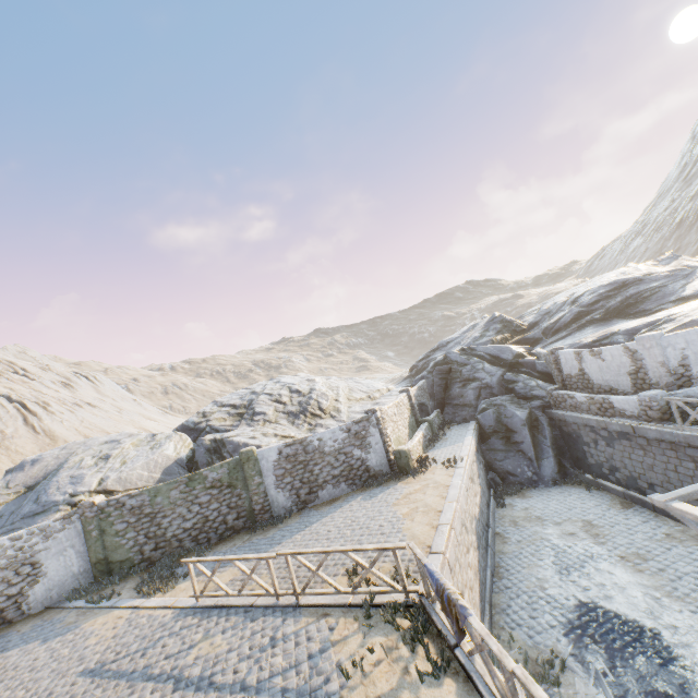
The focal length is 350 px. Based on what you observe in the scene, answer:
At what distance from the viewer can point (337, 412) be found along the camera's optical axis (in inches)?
917

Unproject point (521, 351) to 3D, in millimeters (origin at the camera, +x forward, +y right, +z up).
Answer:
(23438, 11609, -183)

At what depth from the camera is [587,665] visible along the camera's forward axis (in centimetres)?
840

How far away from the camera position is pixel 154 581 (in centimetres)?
1179

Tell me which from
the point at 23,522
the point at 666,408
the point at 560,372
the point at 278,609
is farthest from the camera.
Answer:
the point at 560,372

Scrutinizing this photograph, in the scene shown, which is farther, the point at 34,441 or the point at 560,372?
the point at 34,441

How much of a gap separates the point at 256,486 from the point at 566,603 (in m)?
11.4

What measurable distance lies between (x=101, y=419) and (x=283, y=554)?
1939 inches

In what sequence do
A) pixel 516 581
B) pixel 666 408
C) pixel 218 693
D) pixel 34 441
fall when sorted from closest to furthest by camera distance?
pixel 218 693 → pixel 516 581 → pixel 666 408 → pixel 34 441

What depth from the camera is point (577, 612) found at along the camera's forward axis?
995 centimetres

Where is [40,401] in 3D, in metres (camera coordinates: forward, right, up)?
(41.62, -36.75, -6.31)

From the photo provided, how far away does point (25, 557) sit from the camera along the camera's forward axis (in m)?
12.9

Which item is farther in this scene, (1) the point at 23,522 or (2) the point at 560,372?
(2) the point at 560,372

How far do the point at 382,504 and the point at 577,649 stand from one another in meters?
6.52

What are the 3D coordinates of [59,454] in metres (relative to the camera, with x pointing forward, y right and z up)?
(19.58, -16.24, -5.90)

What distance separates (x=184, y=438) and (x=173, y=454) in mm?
1695

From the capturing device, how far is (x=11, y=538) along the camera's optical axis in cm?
1287

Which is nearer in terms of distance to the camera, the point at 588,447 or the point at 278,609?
the point at 278,609

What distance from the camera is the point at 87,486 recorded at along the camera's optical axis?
50.3 feet

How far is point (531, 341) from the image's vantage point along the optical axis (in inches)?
1100

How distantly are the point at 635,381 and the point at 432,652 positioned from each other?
14131 millimetres

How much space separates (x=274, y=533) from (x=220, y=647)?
563 centimetres

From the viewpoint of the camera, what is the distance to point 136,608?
10805mm
